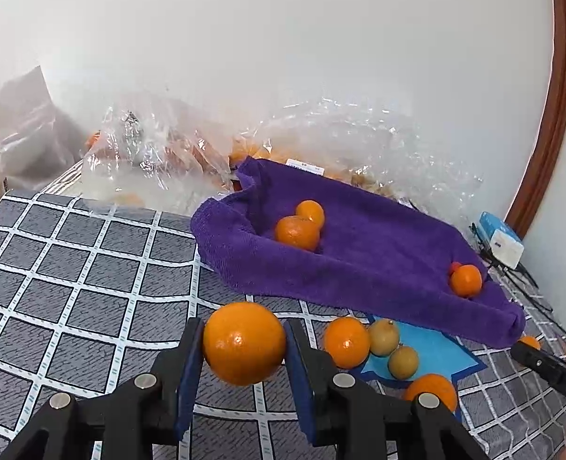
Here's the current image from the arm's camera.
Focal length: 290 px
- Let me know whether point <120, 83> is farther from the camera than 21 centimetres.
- yes
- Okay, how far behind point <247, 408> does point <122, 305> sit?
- Looks like 2.9 centimetres.
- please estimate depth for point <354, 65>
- Roughly 44.6 centimetres.
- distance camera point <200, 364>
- Point <200, 364> sits about 9.4 centimetres away.
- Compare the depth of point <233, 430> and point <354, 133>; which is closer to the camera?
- Point <233, 430>, it seems.
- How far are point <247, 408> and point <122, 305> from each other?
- 10.4 centimetres or so.
